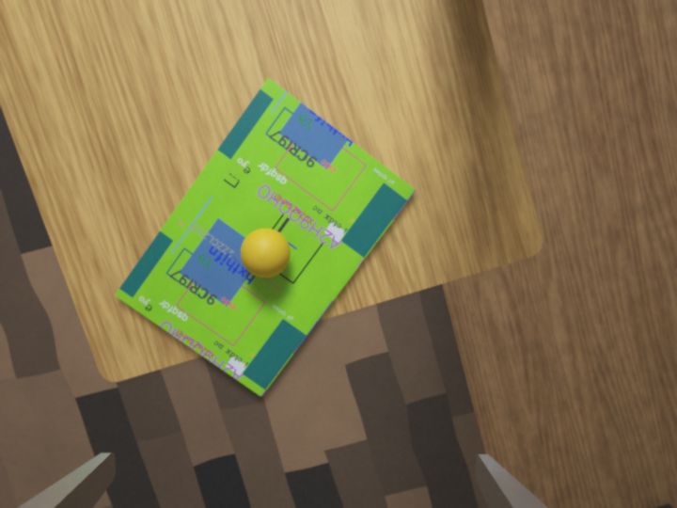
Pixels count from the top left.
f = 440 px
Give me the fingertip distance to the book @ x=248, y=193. Approximately 31.4 centimeters
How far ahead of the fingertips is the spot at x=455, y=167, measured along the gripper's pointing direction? Approximately 30.9 centimeters
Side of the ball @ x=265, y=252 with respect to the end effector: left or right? Left
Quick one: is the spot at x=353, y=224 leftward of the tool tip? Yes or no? No
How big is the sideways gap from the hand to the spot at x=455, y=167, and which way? Right 12.1 centimeters
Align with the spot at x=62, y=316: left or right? Left
